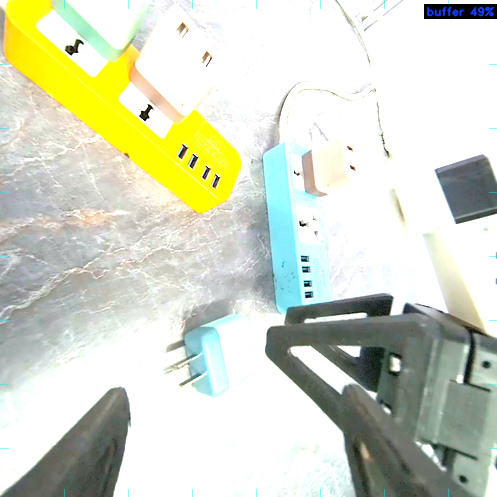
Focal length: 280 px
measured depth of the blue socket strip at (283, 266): 26.6 centimeters
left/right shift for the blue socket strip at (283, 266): Right 5.4 centimeters
